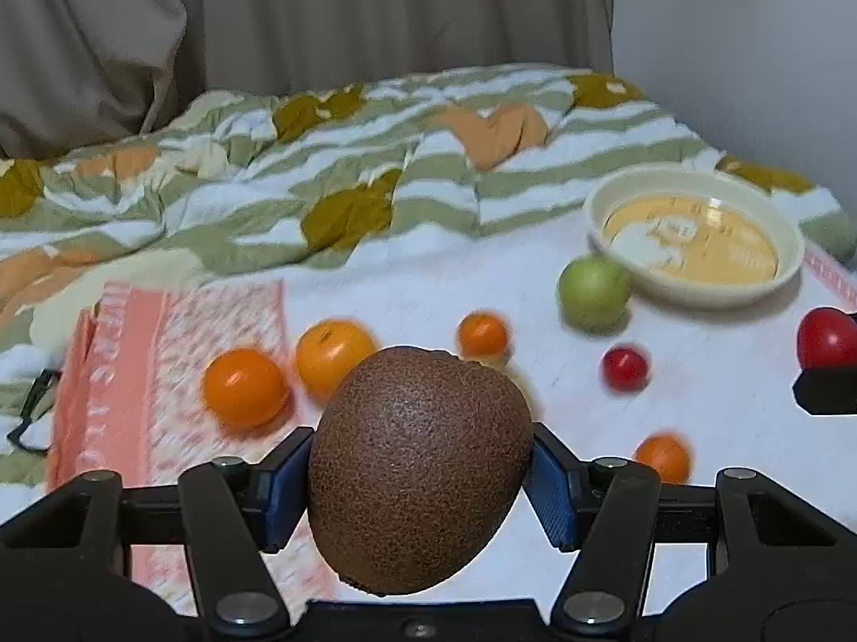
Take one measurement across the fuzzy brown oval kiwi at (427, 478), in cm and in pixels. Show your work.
Actual size ≈ 4.8 cm
Opposite edges: (313, 440), (511, 507)
Size in the image = √((511 - 313)² + (507 - 440)²) = 209 px
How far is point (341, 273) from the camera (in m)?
0.530
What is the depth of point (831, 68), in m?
0.796
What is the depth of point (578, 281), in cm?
40.7
